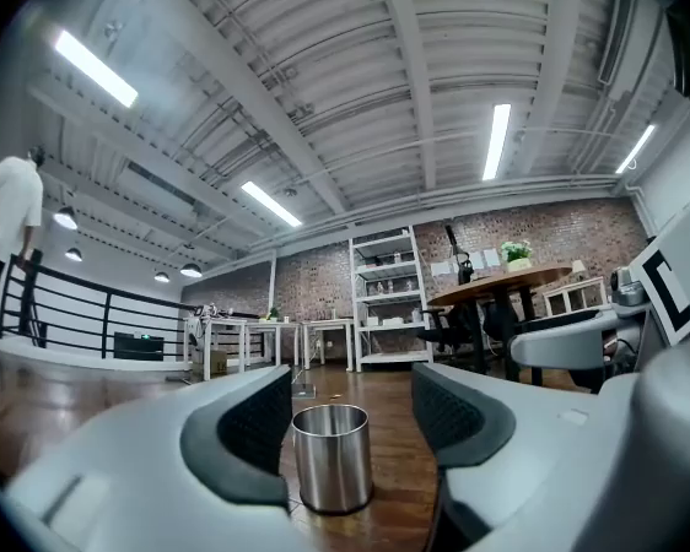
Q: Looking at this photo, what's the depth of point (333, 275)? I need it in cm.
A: Around 364 centimetres.
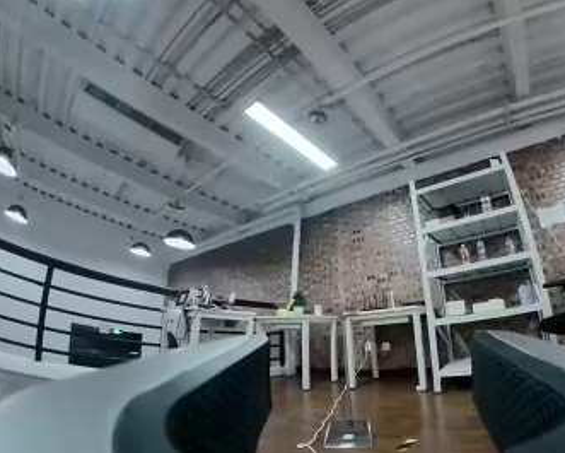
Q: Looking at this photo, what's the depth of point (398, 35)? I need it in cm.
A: Around 184 centimetres.
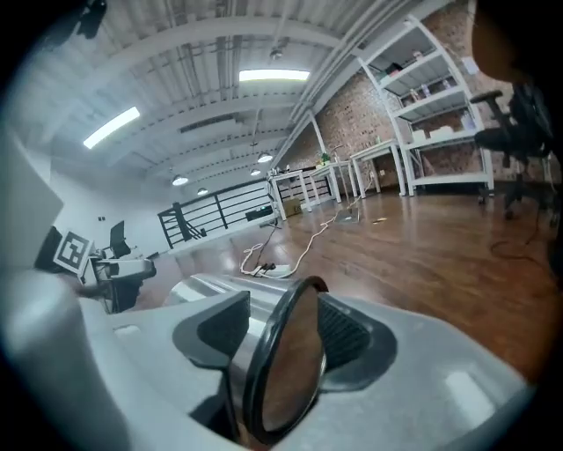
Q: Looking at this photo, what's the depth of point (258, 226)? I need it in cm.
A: Around 241 centimetres.
